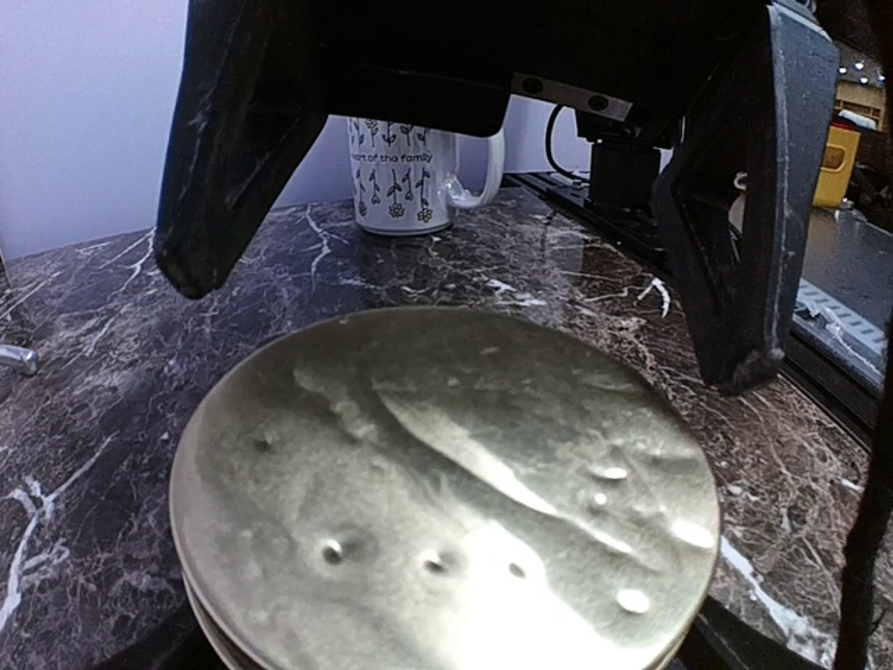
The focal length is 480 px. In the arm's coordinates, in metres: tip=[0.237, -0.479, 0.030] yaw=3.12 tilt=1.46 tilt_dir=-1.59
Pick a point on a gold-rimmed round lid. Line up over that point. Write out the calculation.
Gold-rimmed round lid: pixel (413, 487)
Where the gripper would land: (446, 591)
Error right in the image ≈ -0.004 m
Error up in the image ≈ -0.010 m (measured parallel to the ground, though from here the point appears above the landing spot)
Image right, in the arm's axes = (cos(yaw), sin(yaw)) = (cos(3.12), sin(3.12)) = (-1.000, 0.022)
Image up, in the arm's axes = (-sin(yaw), cos(yaw)) = (-0.022, -1.000)
Move = error right × image right + error up × image up = -0.004 × (-1.000, 0.022) + (-0.010) × (-0.022, -1.000) = (0.004, 0.010) m
New position = tip + move = (0.237, -0.479) + (0.004, 0.010) = (0.241, -0.469) m
Distance to move = √(0.004² + 0.010²) = 0.011 m
Lined up before the move (within 0.02 m)? 0.011 < 0.02, so yes
